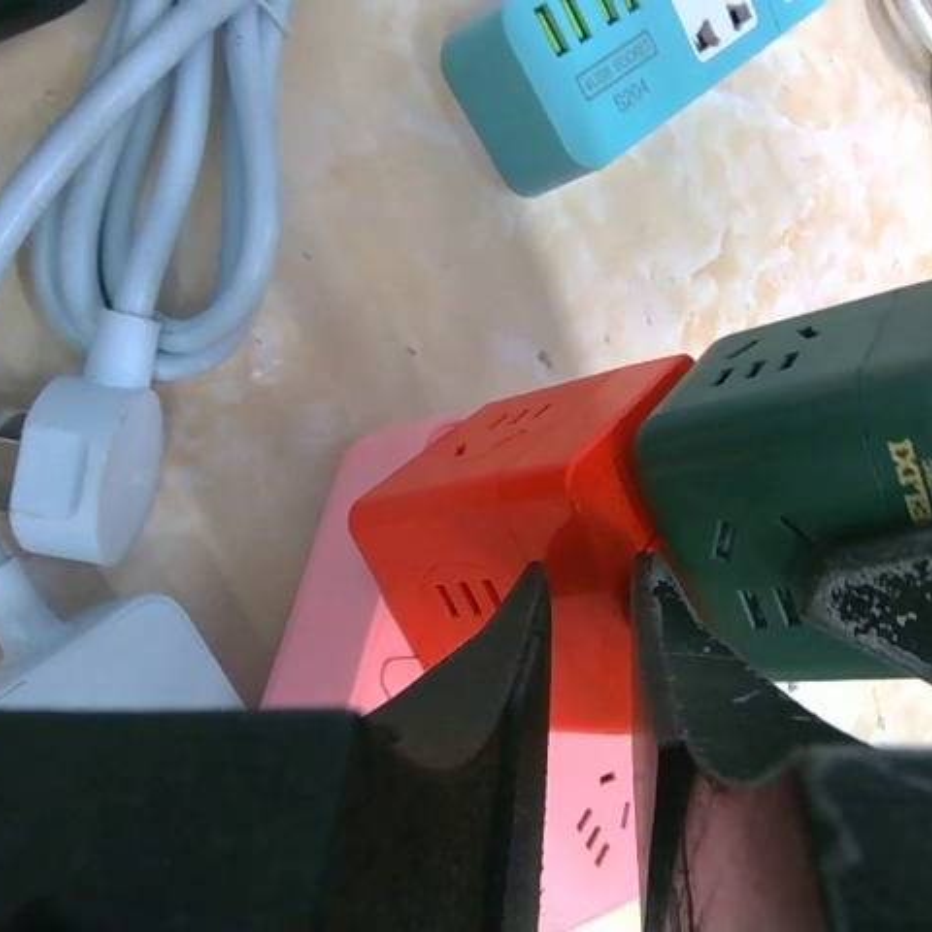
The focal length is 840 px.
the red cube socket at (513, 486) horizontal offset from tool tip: 1.4 centimeters left
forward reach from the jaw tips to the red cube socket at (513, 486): 1.1 centimeters
